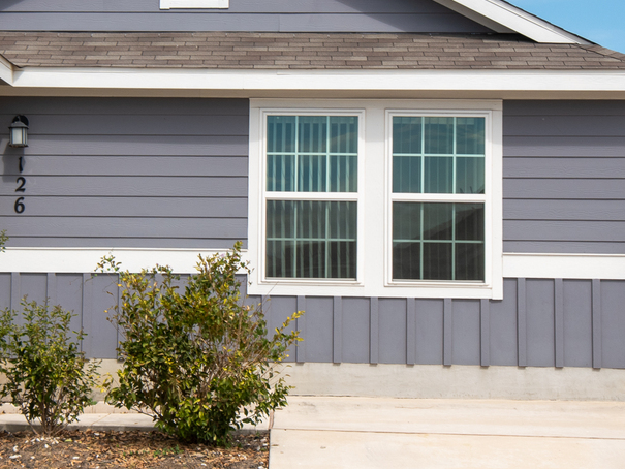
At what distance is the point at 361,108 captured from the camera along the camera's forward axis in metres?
9.65

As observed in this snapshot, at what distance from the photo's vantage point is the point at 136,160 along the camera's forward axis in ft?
31.5

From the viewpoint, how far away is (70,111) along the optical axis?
31.4 feet

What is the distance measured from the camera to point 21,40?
33.1 feet

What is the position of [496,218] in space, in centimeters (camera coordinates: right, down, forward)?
(156, -15, 971)

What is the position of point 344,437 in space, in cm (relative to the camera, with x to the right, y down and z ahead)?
(21, 143, 794)

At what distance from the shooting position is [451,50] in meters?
10.0

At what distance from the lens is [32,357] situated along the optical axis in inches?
294

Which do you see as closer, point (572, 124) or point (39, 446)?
point (39, 446)

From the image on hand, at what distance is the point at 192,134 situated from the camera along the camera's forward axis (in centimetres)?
962

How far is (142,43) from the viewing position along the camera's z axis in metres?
10.0

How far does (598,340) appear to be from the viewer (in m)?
9.77

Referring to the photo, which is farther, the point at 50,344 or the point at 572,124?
the point at 572,124

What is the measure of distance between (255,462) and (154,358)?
3.15 feet

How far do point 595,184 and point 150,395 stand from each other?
4.49 metres

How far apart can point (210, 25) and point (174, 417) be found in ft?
14.9

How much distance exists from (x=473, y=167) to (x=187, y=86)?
260 centimetres

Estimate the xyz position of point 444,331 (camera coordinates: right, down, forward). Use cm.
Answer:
(111, 82, 965)

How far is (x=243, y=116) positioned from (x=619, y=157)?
3.26 m

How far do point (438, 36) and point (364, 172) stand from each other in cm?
179
